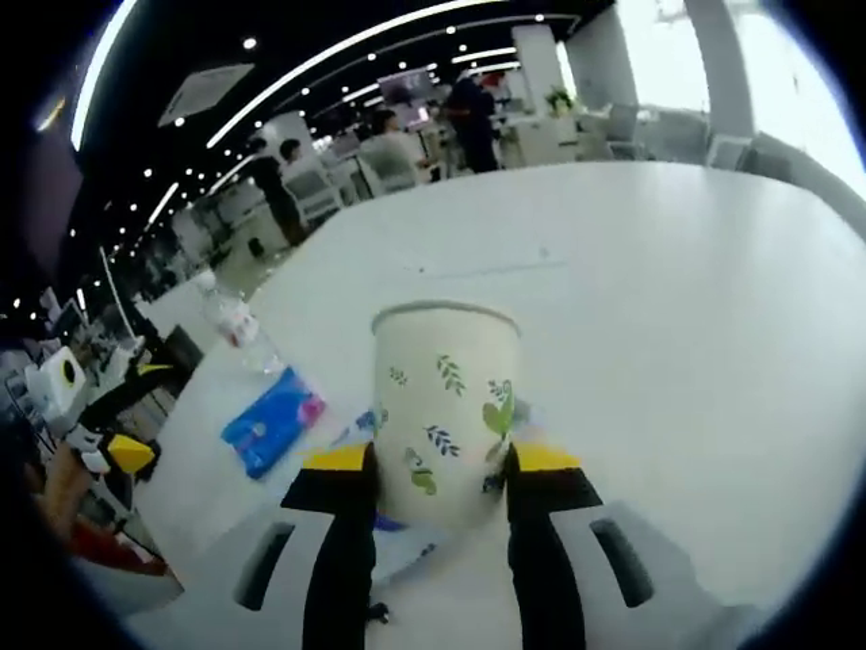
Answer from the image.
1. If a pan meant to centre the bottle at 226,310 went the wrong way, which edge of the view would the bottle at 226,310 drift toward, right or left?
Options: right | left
left
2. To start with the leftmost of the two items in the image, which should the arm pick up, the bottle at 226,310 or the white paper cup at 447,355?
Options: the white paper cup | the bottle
the bottle
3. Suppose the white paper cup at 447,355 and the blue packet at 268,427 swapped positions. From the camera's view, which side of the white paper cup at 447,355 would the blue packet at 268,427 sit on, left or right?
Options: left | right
right
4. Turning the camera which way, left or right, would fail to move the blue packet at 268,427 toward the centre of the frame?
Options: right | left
right
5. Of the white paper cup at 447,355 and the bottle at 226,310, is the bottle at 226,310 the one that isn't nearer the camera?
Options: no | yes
yes
